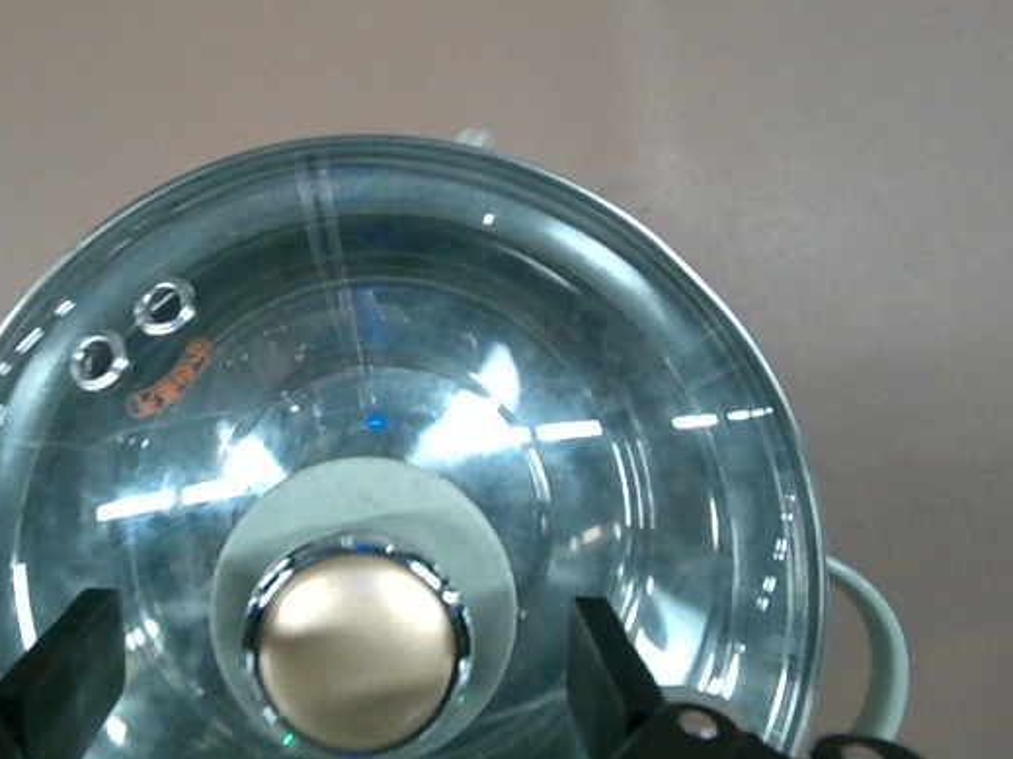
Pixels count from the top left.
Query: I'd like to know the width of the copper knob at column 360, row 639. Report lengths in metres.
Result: 0.036
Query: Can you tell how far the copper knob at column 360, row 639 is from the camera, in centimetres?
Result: 13.8
